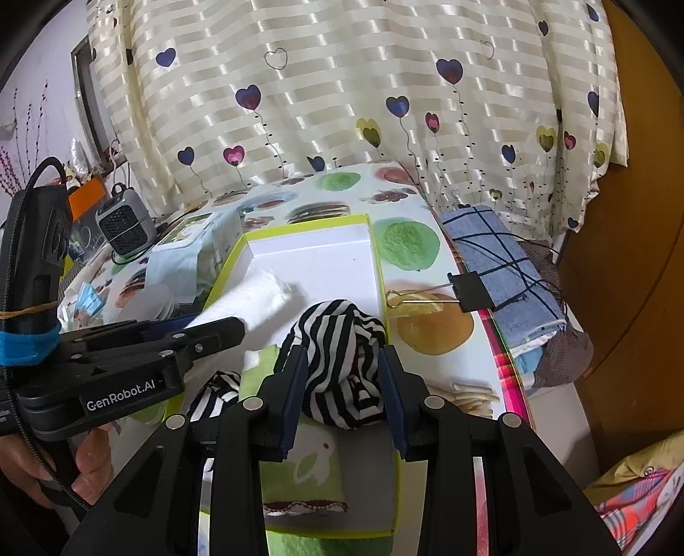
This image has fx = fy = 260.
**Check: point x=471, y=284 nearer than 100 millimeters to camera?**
no

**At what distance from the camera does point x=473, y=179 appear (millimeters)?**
564 millimeters

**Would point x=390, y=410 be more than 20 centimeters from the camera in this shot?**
no

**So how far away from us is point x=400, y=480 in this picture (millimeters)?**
97 millimeters

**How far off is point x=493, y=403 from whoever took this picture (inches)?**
6 inches

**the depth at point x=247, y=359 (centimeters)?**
16 centimeters

